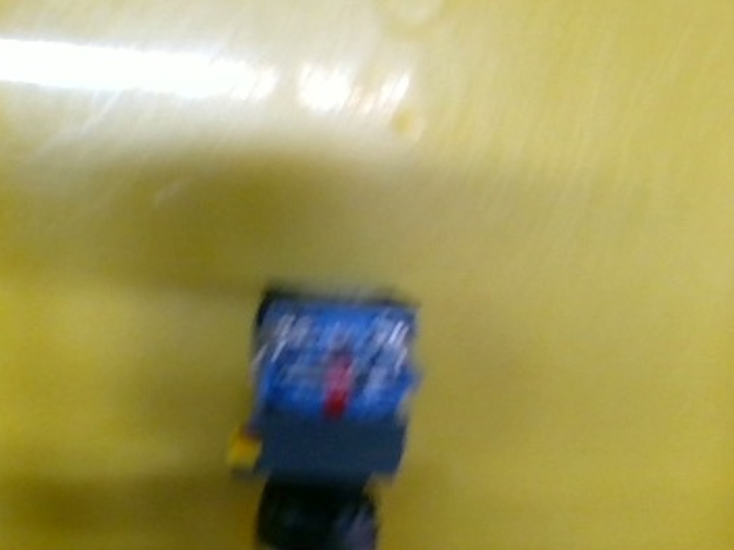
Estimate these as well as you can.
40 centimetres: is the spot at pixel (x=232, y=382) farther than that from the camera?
no
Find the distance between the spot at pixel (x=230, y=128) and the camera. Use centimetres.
Around 18.8 centimetres.
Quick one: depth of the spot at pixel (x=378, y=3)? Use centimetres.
It's about 19.0 centimetres away.
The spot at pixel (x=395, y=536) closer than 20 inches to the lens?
yes
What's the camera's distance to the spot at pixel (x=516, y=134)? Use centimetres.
Close to 20.1 centimetres.
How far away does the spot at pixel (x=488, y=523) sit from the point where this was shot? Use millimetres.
The camera is 217 millimetres from the spot at pixel (x=488, y=523).
